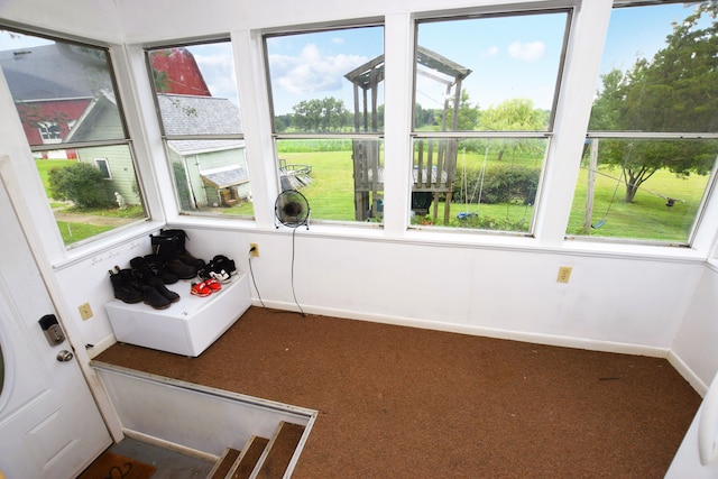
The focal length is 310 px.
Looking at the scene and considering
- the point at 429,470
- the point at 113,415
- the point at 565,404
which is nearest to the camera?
the point at 429,470

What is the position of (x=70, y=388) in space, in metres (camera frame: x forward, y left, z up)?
(1.88, 1.74, -0.90)

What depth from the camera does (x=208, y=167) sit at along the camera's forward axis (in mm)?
2619

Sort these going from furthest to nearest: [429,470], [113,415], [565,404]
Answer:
1. [113,415]
2. [565,404]
3. [429,470]

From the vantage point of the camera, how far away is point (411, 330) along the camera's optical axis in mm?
2422

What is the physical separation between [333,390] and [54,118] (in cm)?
244

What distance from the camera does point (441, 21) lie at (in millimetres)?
1899

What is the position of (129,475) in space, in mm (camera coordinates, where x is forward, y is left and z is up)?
(1934, 1423, -1461)

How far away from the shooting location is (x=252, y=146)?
2287 mm

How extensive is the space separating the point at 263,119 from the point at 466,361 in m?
2.21

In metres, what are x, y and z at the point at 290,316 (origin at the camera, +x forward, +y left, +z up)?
(2.60, 0.58, -0.65)

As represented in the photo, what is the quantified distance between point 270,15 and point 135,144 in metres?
1.47

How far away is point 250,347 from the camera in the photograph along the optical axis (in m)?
2.26

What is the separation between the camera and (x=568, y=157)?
184cm

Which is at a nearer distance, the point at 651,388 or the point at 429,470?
the point at 429,470

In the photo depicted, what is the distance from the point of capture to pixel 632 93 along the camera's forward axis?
5.78ft

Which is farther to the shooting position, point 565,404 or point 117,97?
point 117,97

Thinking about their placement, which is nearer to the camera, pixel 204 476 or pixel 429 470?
pixel 429 470

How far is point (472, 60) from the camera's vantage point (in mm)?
1919

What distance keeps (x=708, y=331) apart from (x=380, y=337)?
1941 millimetres

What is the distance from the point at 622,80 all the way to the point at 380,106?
54.4 inches

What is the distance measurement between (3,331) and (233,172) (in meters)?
1.60

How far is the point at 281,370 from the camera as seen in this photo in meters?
2.04
